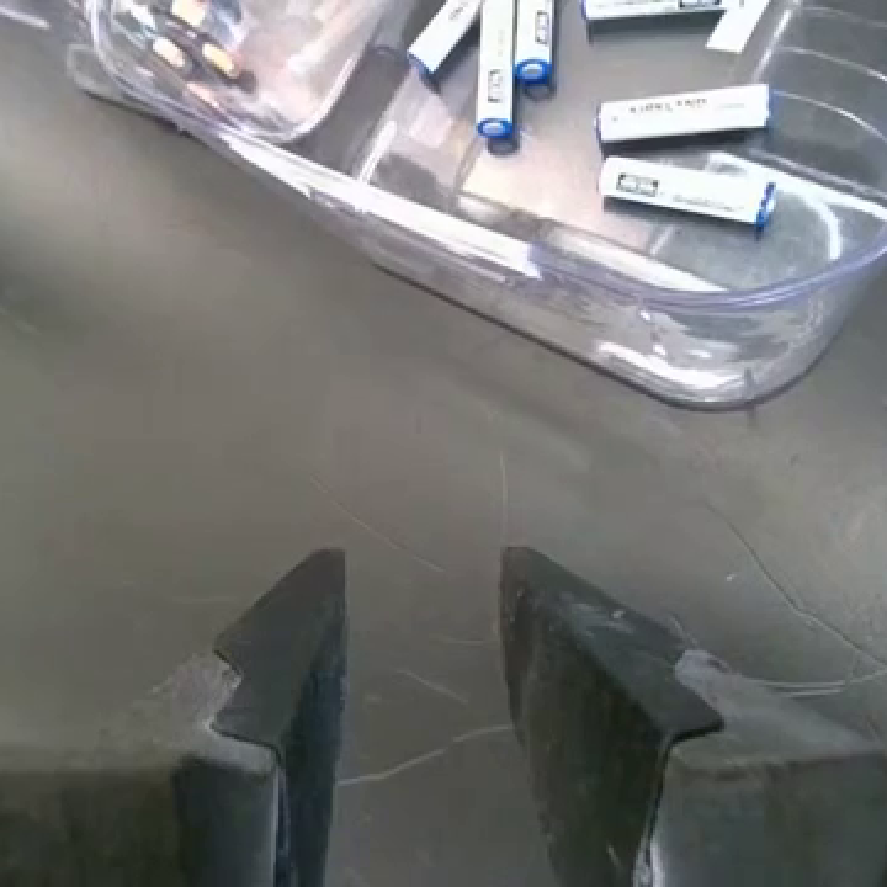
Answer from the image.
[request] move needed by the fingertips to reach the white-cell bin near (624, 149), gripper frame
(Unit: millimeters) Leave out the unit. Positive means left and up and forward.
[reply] [-69, +56, +146]
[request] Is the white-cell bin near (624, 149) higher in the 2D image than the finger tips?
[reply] yes
